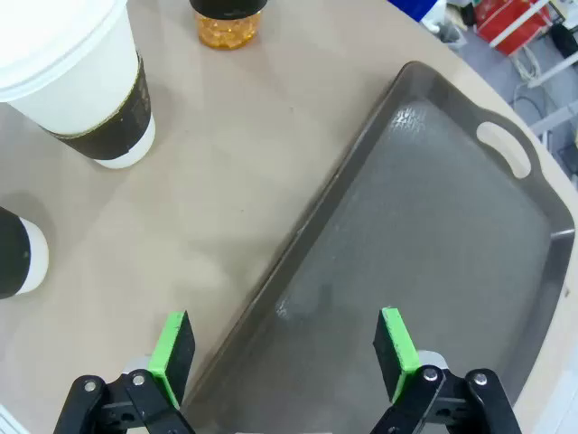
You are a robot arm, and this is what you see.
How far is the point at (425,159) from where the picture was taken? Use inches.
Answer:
11.1 in.
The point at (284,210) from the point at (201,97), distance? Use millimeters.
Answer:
119 mm.
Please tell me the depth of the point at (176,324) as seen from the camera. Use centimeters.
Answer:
12.1 cm.
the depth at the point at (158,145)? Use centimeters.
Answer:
24.4 cm.
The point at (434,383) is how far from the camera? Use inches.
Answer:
3.3 in.
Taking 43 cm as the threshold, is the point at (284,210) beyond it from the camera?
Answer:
No.
